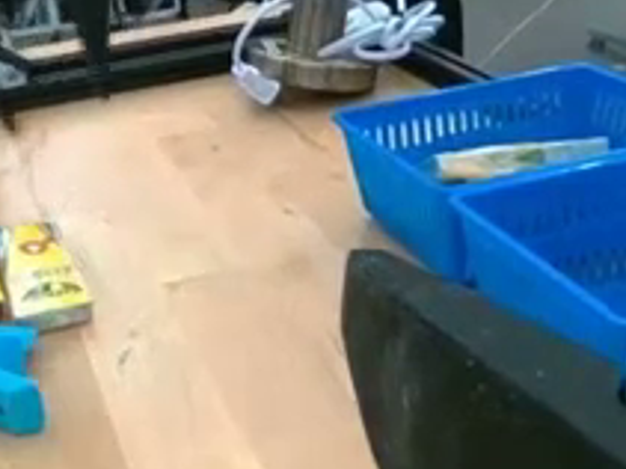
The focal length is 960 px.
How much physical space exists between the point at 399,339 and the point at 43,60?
723 mm

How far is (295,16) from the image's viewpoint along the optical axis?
69.5 cm

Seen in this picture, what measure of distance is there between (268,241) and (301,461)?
17.0 centimetres

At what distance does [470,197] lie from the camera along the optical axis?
424 millimetres

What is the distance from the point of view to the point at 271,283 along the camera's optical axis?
1.572ft

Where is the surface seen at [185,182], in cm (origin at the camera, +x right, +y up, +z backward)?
(-7.8, 3.1, -58.4)

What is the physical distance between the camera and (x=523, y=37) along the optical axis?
11.205 feet

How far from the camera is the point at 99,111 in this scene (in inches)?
27.75

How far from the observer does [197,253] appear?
1.665 ft

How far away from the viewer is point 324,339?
435mm

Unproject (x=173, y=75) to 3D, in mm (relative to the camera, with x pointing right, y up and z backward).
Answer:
(-111, 126, -761)

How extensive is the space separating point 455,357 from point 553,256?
37.1 cm

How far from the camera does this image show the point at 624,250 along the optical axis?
464 millimetres

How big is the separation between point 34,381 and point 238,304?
0.105 metres

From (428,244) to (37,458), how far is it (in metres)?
0.209

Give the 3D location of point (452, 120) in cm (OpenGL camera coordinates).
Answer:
(7.1, 6.3, -54.8)

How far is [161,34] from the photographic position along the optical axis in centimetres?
80.6
